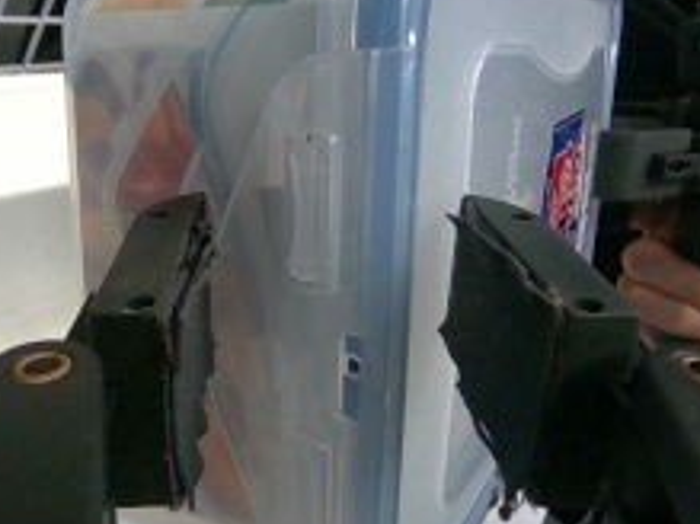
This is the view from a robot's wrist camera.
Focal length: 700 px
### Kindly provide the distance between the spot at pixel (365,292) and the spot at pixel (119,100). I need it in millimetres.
distance from the spot at pixel (365,292) to the spot at pixel (119,100) is roughly 80 mm

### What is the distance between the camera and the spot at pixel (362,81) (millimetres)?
The camera sees the spot at pixel (362,81) at a depth of 96 mm.

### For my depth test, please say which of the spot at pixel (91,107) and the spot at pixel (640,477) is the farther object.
Measured from the camera, the farther of the spot at pixel (91,107) and the spot at pixel (640,477) is the spot at pixel (91,107).

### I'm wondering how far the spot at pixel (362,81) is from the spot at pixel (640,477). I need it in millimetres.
A straight line from the spot at pixel (640,477) to the spot at pixel (362,81) would be 58 mm long.

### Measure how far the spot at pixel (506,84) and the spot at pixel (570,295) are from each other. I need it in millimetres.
The vector from the spot at pixel (506,84) to the spot at pixel (570,295) has a length of 103 mm.

